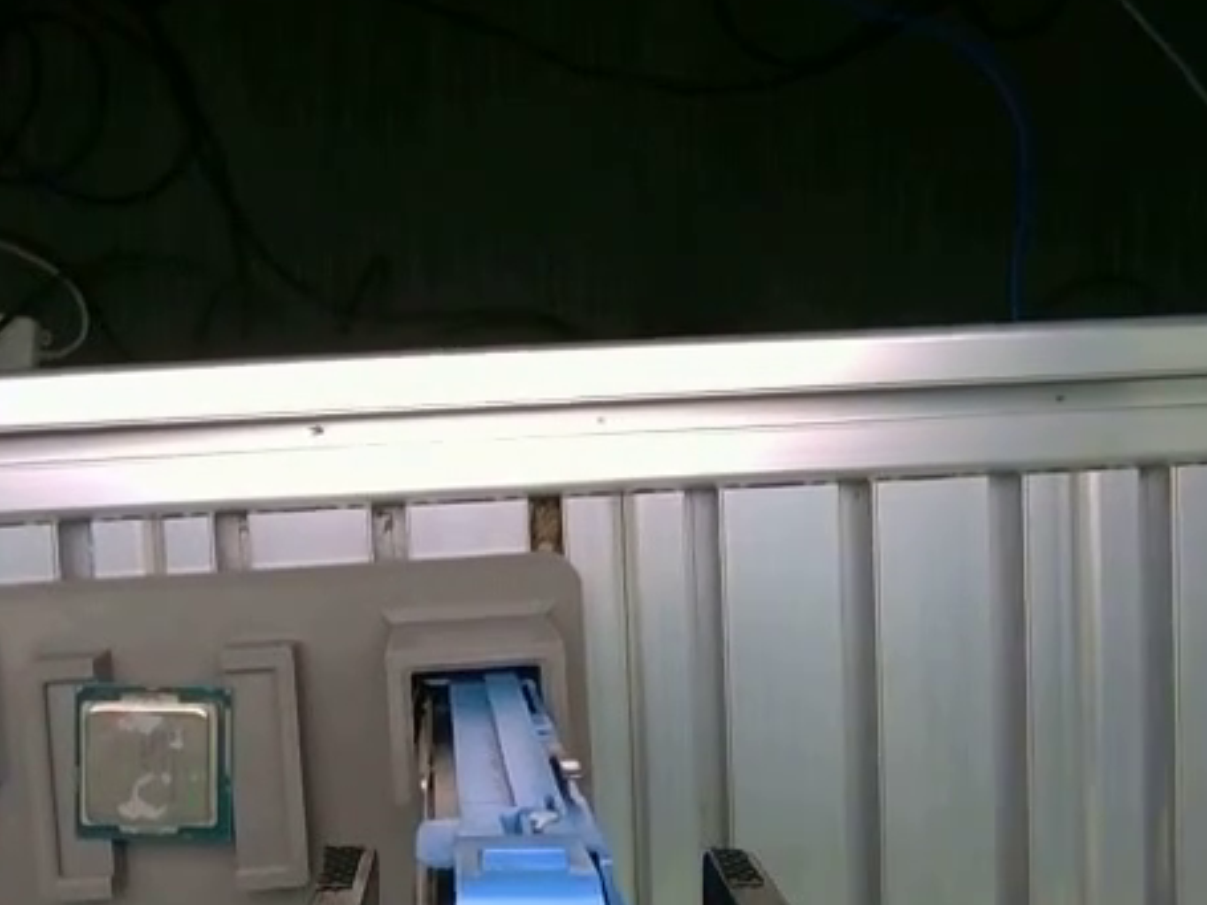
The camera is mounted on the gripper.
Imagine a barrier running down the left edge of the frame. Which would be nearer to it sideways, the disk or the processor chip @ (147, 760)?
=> The processor chip.
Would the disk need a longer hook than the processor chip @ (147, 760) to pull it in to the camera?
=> No.
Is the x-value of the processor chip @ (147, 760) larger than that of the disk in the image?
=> No.
